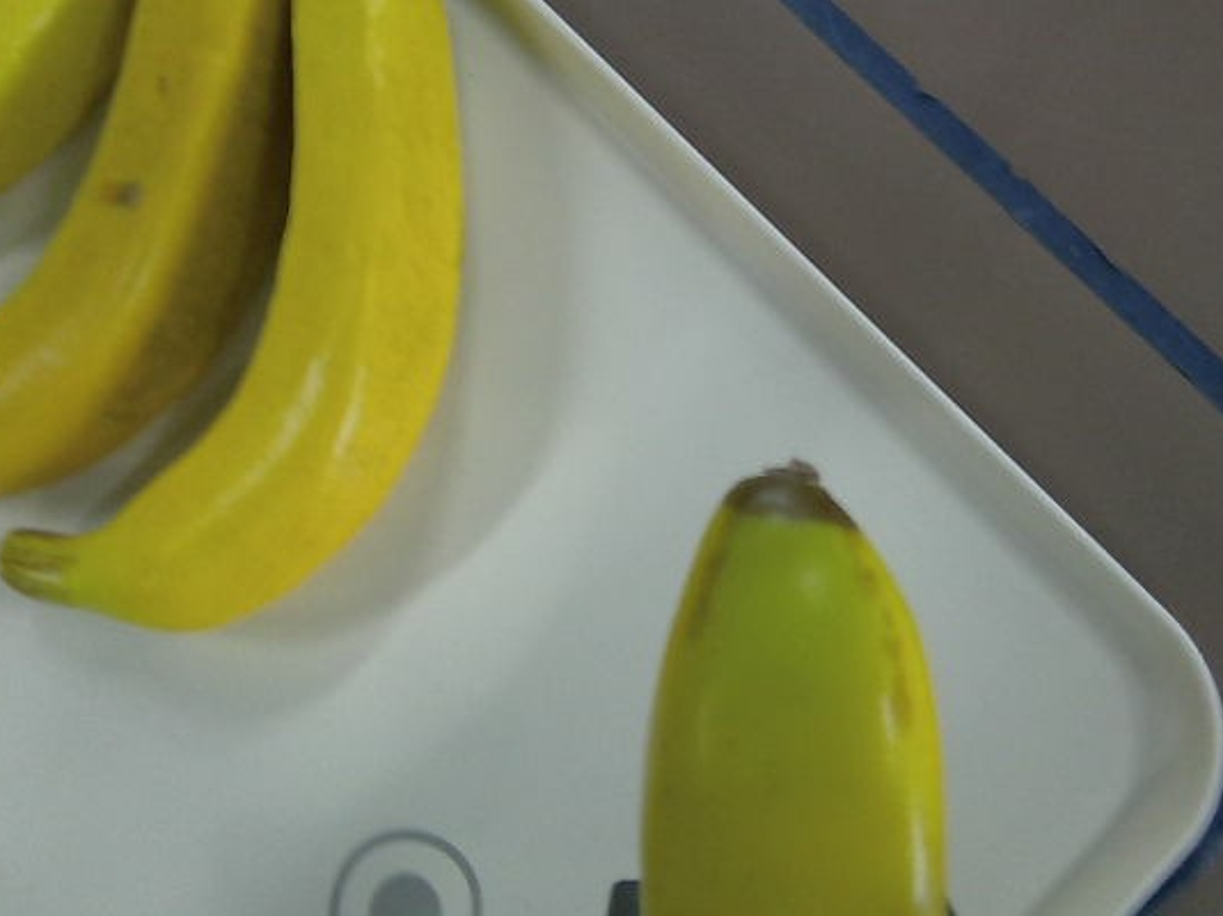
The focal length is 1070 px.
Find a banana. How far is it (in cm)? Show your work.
Pixel: (298, 459)
Edge pixels: (146, 623), (445, 13)
Apparent span = sqrt((445 - 146)^2 + (623 - 13)^2) = 679 px
Physical span: about 16.1 cm
Depth = focal length * physical span / apparent span = 1070 * 16.1 / 679 = 25.4 cm
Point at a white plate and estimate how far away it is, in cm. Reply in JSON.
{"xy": [452, 688], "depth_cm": 25.4}
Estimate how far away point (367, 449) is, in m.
0.238
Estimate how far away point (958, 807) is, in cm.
24.4
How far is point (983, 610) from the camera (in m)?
0.252
